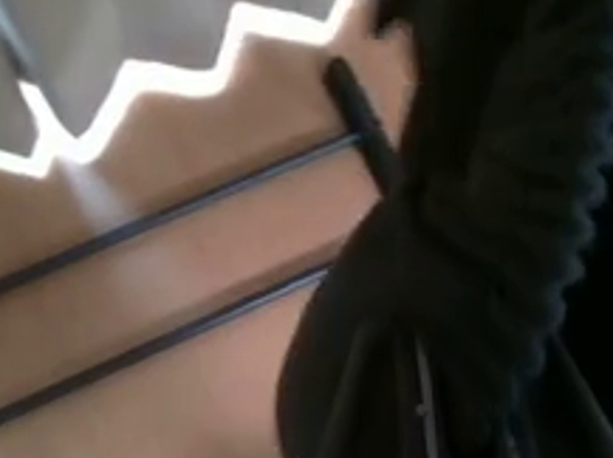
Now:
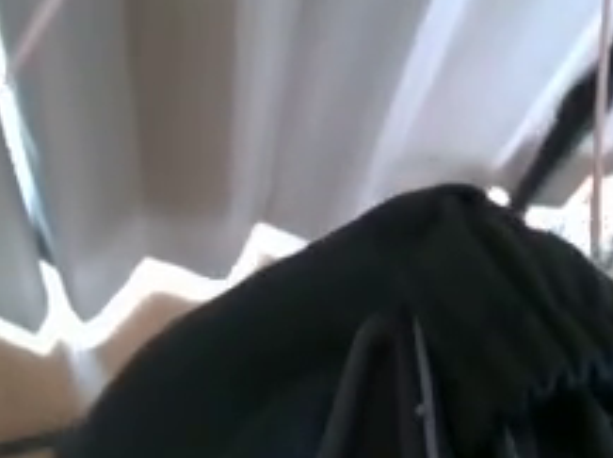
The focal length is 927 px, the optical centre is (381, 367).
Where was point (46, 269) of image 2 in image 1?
[25, 87]
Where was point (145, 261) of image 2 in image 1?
[126, 63]
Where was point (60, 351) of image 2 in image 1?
[57, 171]
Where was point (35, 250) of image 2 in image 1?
[7, 65]
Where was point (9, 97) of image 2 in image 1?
out of view
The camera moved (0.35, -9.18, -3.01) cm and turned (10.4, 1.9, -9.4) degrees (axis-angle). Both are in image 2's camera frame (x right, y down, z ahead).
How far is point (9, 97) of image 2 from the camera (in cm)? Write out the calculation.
In image 1: out of view, so can't triangulate
Depth ~ 84.5 cm
